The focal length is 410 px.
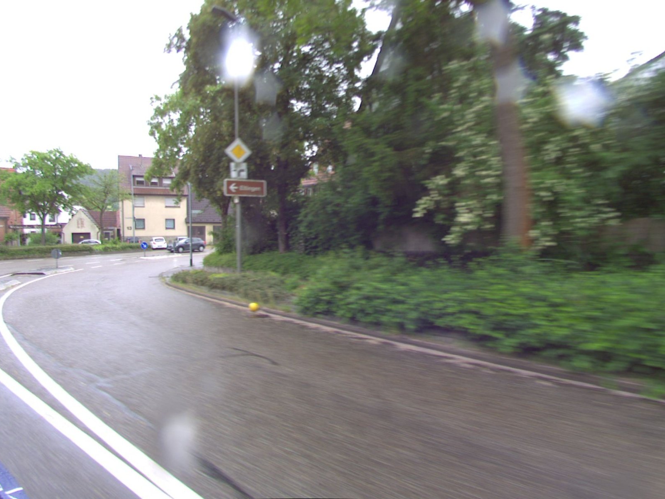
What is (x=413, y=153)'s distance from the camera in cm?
915

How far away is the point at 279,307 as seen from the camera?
29.4 ft

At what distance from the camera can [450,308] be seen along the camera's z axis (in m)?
5.83

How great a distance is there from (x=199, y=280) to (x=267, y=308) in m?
4.72

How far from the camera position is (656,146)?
22.8 ft

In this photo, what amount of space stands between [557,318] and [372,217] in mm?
6591

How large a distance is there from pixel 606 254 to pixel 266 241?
1376cm

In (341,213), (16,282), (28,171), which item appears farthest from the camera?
(28,171)

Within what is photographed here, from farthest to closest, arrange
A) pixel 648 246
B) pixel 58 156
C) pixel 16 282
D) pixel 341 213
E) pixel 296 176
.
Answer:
1. pixel 58 156
2. pixel 16 282
3. pixel 296 176
4. pixel 341 213
5. pixel 648 246

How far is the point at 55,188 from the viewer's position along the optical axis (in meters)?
35.3

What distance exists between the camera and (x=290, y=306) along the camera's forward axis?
28.4ft

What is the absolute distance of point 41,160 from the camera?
34301 millimetres

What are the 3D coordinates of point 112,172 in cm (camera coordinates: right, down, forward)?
(-2285, -770, 4167)

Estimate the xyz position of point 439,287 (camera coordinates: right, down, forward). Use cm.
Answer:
(168, 58, 666)

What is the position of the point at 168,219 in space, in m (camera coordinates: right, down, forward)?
(-22.05, -3.85, 54.47)

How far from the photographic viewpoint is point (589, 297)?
517 centimetres

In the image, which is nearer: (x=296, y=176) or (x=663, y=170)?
(x=663, y=170)

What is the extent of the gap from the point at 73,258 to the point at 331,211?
34.7 metres

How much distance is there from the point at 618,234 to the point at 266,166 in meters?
11.6

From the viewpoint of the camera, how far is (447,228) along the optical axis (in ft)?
32.9

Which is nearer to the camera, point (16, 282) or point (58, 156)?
point (16, 282)

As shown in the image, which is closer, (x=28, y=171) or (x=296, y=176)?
(x=296, y=176)

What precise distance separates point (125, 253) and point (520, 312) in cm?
4286
